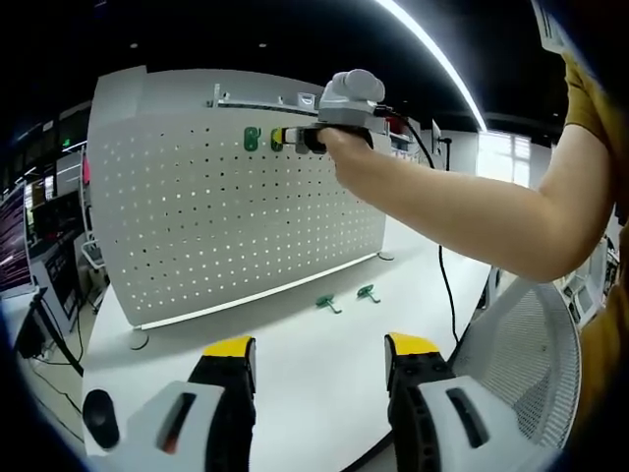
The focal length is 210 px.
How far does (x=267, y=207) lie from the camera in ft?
1.233

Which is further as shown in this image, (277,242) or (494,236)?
(277,242)

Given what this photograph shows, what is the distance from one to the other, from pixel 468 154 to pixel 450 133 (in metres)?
0.801

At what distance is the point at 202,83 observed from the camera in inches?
72.94

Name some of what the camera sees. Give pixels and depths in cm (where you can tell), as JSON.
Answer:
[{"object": "black cable", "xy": [447, 285]}, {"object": "white table", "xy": [295, 374], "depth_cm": 24.7}, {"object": "white perforated mounting plate", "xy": [236, 206], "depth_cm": 33.7}]

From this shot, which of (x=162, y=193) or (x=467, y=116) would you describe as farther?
(x=467, y=116)

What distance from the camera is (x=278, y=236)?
410 mm

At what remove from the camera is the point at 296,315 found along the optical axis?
1.228 ft

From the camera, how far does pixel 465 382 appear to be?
0.161 ft

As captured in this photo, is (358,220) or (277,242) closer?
(277,242)

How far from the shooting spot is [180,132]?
9.28 inches

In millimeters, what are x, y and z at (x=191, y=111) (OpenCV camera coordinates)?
(-201, -202, 234)

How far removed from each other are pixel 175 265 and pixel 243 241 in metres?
0.135

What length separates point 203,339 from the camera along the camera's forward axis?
28.7cm

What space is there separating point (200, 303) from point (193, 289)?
1.33 inches

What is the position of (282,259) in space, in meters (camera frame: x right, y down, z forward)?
(-0.076, 0.039, 0.430)

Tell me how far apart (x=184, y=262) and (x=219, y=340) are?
0.147 m

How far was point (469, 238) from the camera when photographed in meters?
0.158
